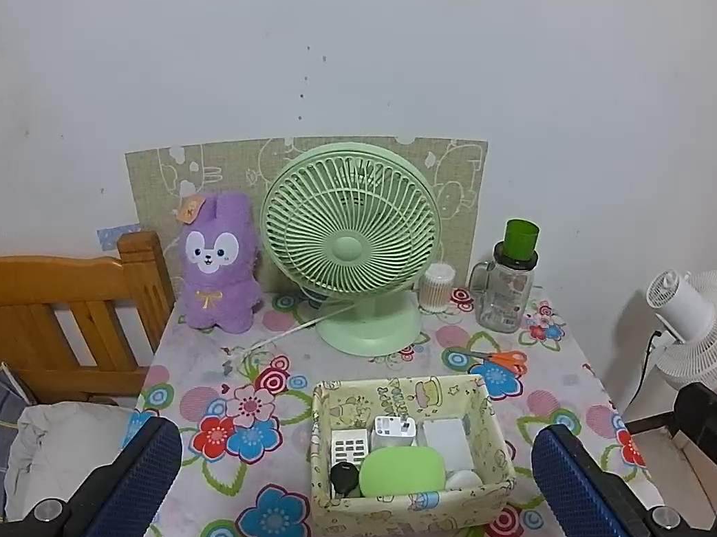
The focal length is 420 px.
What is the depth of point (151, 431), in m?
0.098
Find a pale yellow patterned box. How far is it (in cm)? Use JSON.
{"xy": [477, 418], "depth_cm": 46.2}
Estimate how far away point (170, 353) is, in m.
0.637
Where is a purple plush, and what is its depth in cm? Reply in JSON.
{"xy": [219, 267], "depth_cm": 62.8}
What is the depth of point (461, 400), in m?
0.493
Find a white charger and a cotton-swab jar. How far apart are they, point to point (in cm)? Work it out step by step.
White charger: at (394, 432), depth ≈ 45.8 cm
Cotton-swab jar: at (437, 289), depth ≈ 70.5 cm
Difference across the image ≈ 19.2 cm
Depth difference = 70.5 - 45.8 = 24.7 cm
Straight-line distance = √(difference across the image² + depth difference²) = √(19.2² + 24.7²) = 31.3 cm
